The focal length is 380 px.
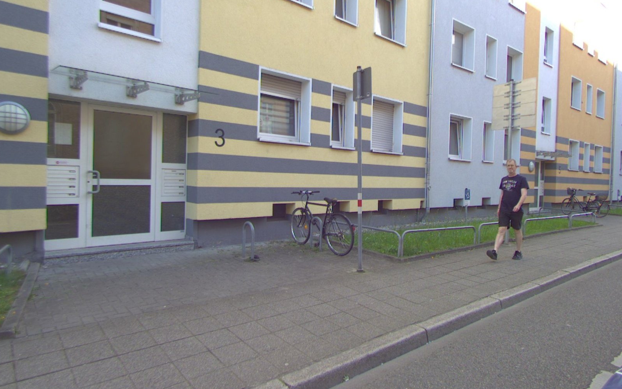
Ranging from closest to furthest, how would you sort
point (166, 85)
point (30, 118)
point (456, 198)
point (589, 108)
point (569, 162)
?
point (30, 118), point (166, 85), point (456, 198), point (569, 162), point (589, 108)

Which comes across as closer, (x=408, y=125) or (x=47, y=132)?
(x=47, y=132)

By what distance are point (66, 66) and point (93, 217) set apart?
213 cm

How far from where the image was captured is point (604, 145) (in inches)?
782

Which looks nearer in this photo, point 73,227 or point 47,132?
point 47,132

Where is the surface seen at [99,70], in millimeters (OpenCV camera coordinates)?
(-2652, -1491, 4837)

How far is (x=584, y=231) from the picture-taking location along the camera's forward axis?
34.8 ft

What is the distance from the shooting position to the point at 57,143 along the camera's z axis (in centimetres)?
562

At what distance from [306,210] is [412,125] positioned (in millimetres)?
4565

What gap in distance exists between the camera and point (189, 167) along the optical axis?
683 cm

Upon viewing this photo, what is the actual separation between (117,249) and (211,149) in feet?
6.90

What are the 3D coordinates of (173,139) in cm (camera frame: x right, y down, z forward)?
(-240, -93, 673)

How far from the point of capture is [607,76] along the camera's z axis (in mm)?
19432

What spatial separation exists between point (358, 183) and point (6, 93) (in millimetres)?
6586

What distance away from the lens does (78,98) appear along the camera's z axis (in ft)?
18.7

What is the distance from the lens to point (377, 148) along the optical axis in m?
9.41

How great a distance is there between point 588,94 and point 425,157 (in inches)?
505

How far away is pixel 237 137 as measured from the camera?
22.9 ft

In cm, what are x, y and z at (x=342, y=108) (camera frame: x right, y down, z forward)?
(77, -198, 912)

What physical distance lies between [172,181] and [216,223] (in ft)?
3.39

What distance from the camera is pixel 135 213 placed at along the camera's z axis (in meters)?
6.27

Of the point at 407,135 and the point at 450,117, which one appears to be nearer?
the point at 407,135

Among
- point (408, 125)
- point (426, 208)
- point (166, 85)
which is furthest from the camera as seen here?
point (426, 208)
